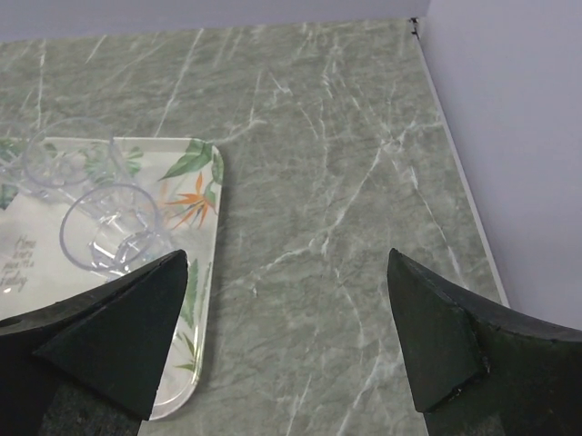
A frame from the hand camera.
Q: Find the depth of the spot at pixel (x=253, y=42).
[1] 836 mm [2] 352 mm [3] 543 mm [4] 228 mm
A: [3]
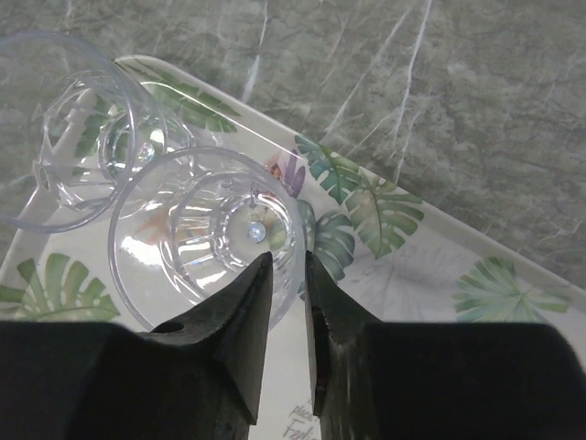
Q: Find the depth of the spot at pixel (x=130, y=313).
[1] 148 mm [2] 88 mm [3] 419 mm [4] 249 mm
A: [4]
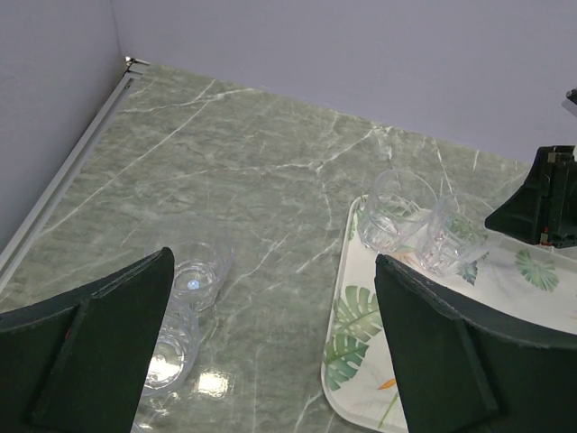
Q: Find the depth of the spot at pixel (x=365, y=67).
[1] 1377 mm [2] 896 mm [3] 583 mm
A: [3]
